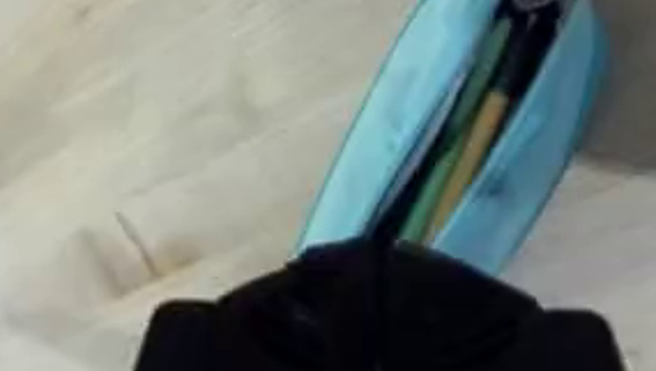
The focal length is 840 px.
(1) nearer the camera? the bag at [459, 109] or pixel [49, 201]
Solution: The bag at [459, 109].
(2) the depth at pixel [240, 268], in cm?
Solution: 46.2 centimetres.
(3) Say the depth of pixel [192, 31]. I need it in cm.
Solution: 42.8 centimetres.
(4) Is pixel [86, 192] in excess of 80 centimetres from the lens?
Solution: No.
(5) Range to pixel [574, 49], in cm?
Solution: 29.7 centimetres.
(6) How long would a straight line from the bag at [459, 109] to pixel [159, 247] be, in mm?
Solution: 232 millimetres.
